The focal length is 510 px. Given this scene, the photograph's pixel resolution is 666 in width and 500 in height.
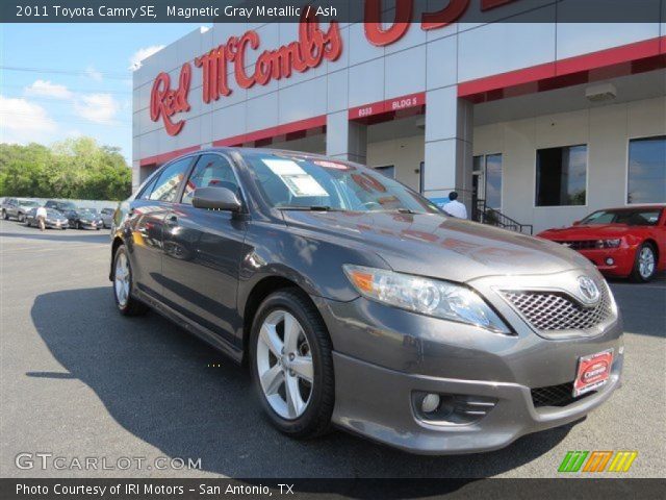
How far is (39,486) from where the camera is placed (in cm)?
235

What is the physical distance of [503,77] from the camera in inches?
452

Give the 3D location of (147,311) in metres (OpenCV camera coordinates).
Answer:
(-1.96, 0.65, 5.39)

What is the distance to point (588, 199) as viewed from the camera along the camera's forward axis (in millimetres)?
14656

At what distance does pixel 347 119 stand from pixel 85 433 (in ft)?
43.1

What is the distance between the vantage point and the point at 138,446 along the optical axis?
2.69m

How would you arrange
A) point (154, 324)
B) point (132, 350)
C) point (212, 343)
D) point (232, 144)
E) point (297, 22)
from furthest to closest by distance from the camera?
point (232, 144), point (297, 22), point (154, 324), point (132, 350), point (212, 343)

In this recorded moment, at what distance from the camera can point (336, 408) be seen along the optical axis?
94.2 inches

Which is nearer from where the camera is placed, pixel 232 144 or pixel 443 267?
pixel 443 267

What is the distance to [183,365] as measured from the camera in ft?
12.9

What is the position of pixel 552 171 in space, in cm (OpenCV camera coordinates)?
(663, -238, 1545)

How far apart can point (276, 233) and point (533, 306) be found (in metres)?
1.41

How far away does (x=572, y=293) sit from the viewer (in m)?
2.46

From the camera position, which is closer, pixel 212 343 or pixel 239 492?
pixel 239 492

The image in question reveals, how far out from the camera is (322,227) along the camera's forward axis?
2.78 m

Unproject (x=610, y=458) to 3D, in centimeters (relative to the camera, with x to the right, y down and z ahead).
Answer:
(142, 107, 261)

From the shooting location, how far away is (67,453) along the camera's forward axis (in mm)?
2613

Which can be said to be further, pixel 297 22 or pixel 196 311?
pixel 297 22

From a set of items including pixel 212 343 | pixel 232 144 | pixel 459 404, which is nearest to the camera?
pixel 459 404

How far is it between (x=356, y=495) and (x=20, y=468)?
1643 millimetres

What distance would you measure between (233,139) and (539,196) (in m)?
11.1

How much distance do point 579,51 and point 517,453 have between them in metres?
10.1

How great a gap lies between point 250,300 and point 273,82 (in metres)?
15.6
